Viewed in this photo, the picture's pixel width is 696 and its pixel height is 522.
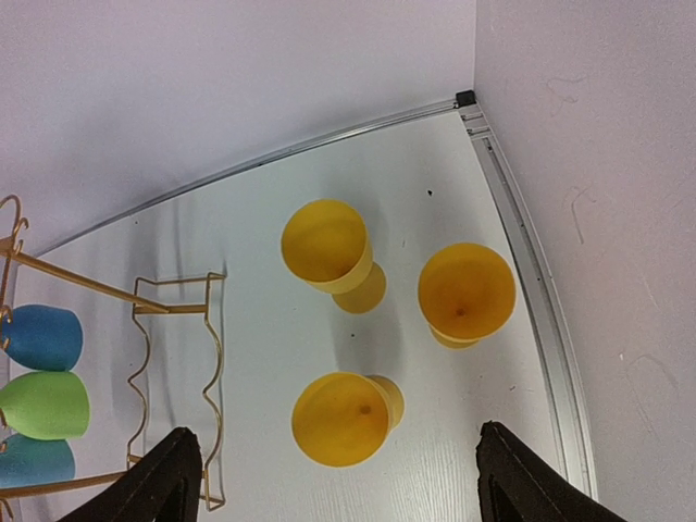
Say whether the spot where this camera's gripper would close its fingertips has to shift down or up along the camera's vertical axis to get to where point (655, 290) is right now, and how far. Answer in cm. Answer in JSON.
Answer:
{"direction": "up", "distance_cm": 2.9}

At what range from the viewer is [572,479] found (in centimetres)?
35.1

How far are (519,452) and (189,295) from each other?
0.560m

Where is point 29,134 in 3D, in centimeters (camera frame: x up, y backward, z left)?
(20.0, -42.4, 49.0)

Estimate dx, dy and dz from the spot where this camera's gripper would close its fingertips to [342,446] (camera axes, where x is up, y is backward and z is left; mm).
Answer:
(-102, -193, -2)

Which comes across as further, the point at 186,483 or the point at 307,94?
the point at 307,94

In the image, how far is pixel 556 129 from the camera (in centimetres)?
32.5

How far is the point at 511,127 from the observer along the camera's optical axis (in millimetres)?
444

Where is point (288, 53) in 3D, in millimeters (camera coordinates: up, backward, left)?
(272, -436, 68)

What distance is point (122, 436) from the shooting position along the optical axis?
0.513m

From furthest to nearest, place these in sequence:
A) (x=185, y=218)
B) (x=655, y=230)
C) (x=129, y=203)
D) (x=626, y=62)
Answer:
(x=129, y=203)
(x=185, y=218)
(x=655, y=230)
(x=626, y=62)

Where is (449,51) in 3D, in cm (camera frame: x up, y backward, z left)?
(30.3, -46.7, -15.8)

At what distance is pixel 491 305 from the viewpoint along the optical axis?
11.53 inches

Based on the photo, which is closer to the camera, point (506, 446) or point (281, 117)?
point (506, 446)

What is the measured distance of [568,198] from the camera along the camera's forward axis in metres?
0.344

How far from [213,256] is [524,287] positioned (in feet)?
1.506

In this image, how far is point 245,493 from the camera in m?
0.440

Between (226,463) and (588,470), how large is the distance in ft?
1.603

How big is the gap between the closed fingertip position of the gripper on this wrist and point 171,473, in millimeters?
45

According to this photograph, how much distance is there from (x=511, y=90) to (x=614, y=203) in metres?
0.218

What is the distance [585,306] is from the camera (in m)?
0.354

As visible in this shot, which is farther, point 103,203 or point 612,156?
point 103,203

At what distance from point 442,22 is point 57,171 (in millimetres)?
664

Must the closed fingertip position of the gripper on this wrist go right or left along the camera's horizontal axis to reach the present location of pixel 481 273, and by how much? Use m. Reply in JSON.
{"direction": "right", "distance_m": 0.121}

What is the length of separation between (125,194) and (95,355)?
0.311 meters

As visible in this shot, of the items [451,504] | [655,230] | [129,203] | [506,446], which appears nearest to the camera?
[506,446]

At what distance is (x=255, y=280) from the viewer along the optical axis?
535 millimetres
